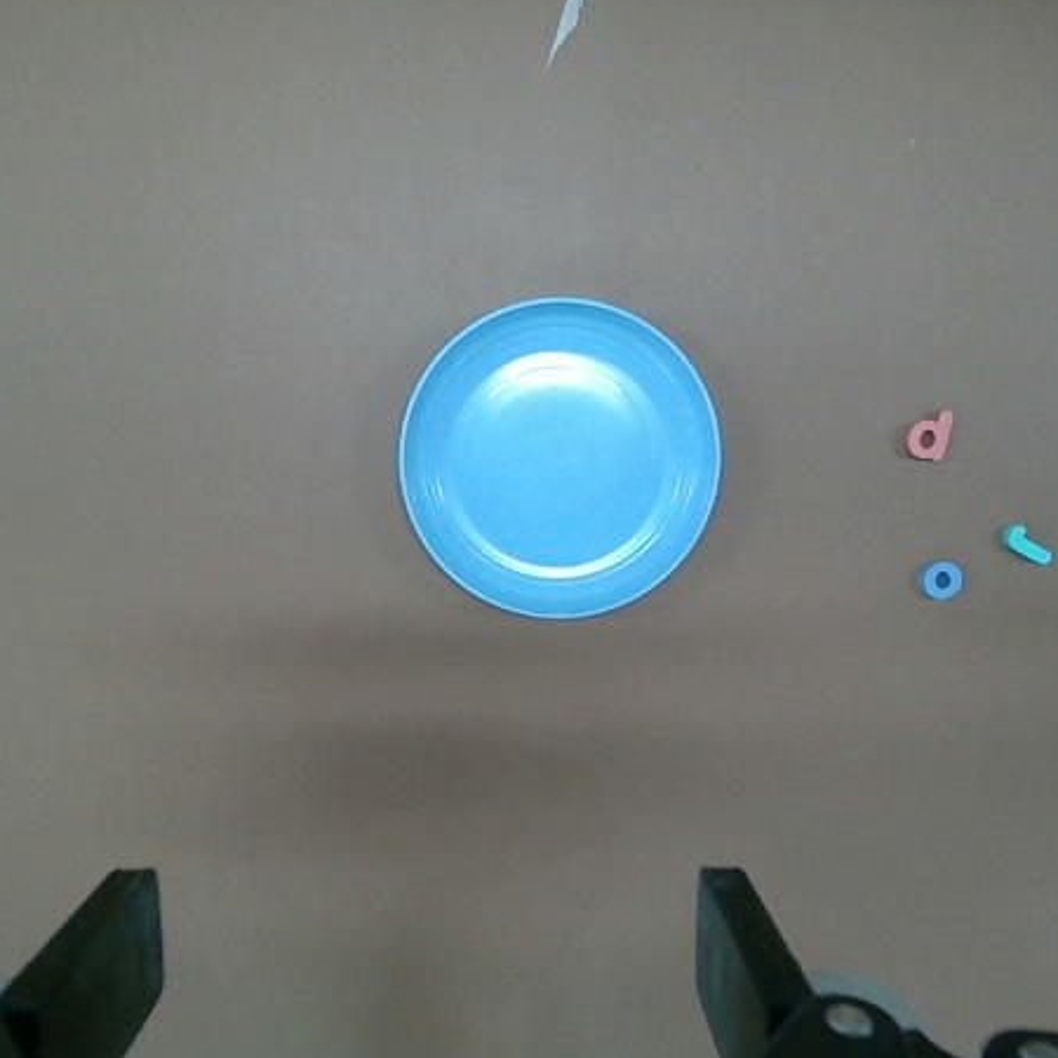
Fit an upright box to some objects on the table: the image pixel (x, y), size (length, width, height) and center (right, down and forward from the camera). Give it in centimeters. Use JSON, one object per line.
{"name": "blue plate", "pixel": [560, 457], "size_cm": [19.3, 19.1, 2.1], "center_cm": [1.9, -4.3, 57.8]}

